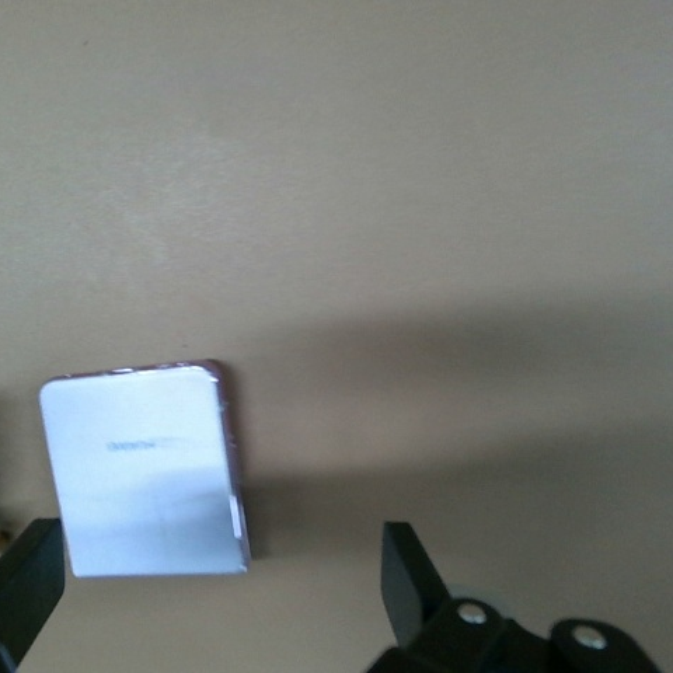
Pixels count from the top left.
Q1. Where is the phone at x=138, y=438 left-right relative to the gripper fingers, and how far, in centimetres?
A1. left by 3.8

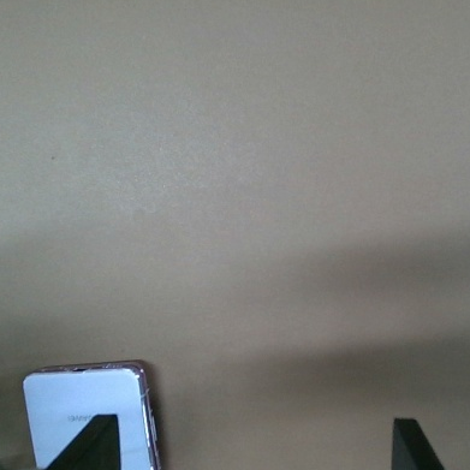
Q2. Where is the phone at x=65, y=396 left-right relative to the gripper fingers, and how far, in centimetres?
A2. left by 12.3

